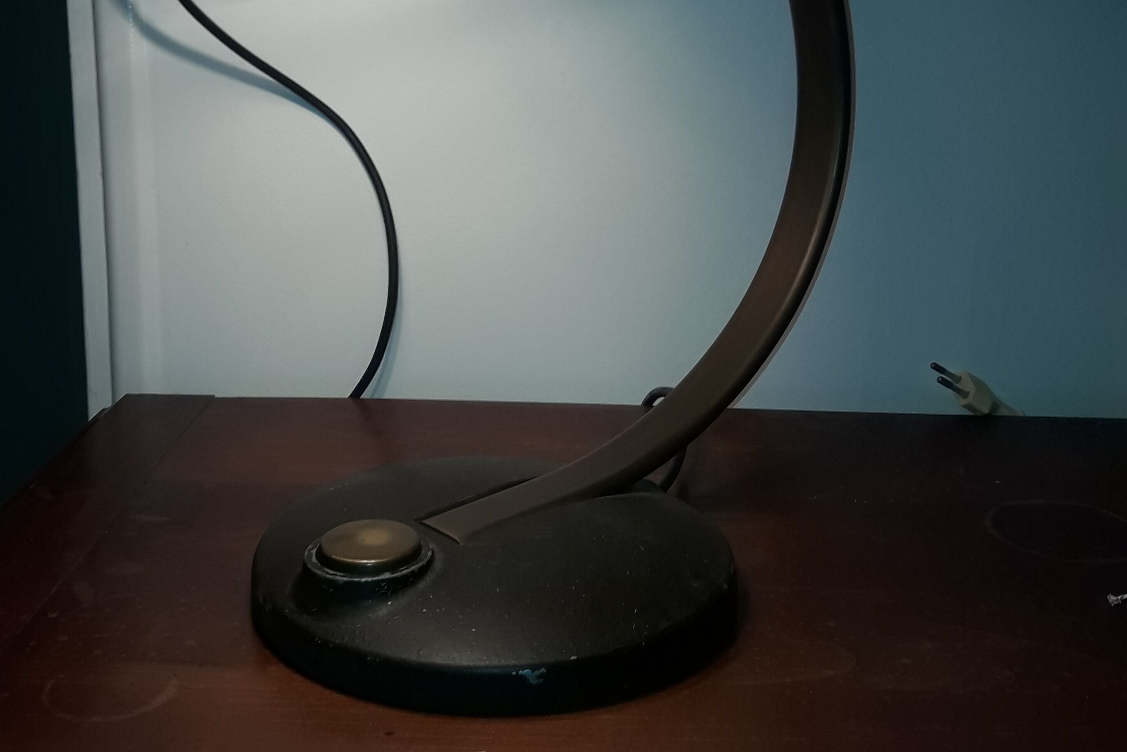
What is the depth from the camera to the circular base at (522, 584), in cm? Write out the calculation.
Edges: (251, 584), (737, 584)
Real size across the line of sight ≈ 20.8 cm
Size in the image = 737 - 251 = 486 px
Focal length ≈ 1380 px
Depth = focal length × real size / size in the image = 1380 × 20.8 / 486 = 59.1 cm
